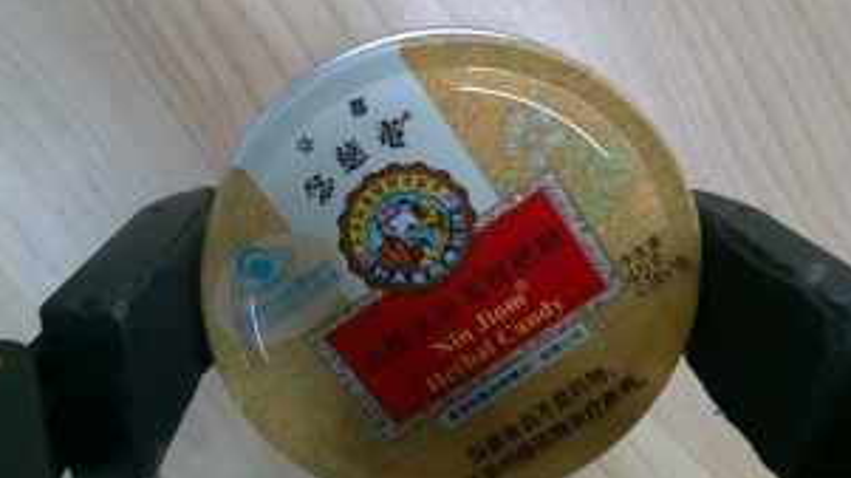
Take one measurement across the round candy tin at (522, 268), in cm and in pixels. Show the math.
Actual span ≈ 6.5 cm
Endpoints: (204, 268), (696, 268)
Apparent span = 696 - 204 = 492 px
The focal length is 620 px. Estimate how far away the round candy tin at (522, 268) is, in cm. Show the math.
Depth = focal length · actual span / apparent span = 620 · 6.5 / 492 = 8.2 cm
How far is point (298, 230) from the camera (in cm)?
7.7
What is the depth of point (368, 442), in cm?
8.3
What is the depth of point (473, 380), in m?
0.081
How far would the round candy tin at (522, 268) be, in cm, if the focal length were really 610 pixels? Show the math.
Depth = focal length · actual span / apparent span = 610 · 6.5 / 492 = 8.1 cm
